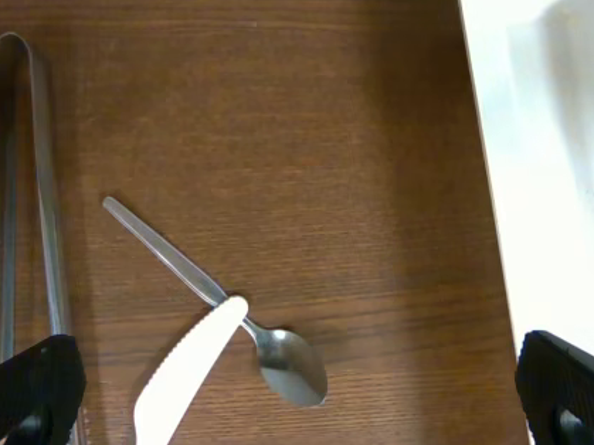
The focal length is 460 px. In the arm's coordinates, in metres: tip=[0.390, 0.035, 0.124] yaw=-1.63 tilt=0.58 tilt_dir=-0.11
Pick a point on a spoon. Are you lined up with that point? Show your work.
Spoon: pixel (294, 372)
Spot straight below the gripper: (291, 295)
Offset right in the image ≈ 0.001 m
Offset up in the image ≈ -0.033 m
Image right, in the arm's axes = (cos(yaw), sin(yaw)) = (cos(-1.63), sin(-1.63)) = (-0.059, -0.998)
Image up, in the arm's axes = (-sin(yaw), cos(yaw)) = (0.998, -0.059)
Move = offset right * image right + offset up * image up = 0.001 * (-0.059, -0.998) + (-0.033) * (0.998, -0.059) = (-0.033, 0.001) m
Target = tip + move = (0.390, 0.035) + (-0.033, 0.001) = (0.357, 0.036) m
Distance to move = sqrt((-0.033)^2 + 0.001^2) = 0.033 m
Lined up (within 0.02 m)? 0.033 >= 0.02, so no
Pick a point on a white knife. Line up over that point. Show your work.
White knife: pixel (175, 384)
Spot straight below the gripper: (291, 295)
Offset right in the image ≈ -0.055 m
Offset up in the image ≈ -0.042 m
Image right, in the arm's axes = (cos(yaw), sin(yaw)) = (cos(-1.63), sin(-1.63)) = (-0.059, -0.998)
Image up, in the arm's axes = (-sin(yaw), cos(yaw)) = (0.998, -0.059)
Move = offset right * image right + offset up * image up = -0.055 * (-0.059, -0.998) + (-0.042) * (0.998, -0.059) = (-0.039, 0.057) m
Target = tip + move = (0.390, 0.035) + (-0.039, 0.057) = (0.351, 0.092) m
Distance to move = sqrt((-0.039)^2 + 0.057^2) = 0.069 m
Lined up before the move (within 0.02 m)? 0.069 >= 0.02, so no
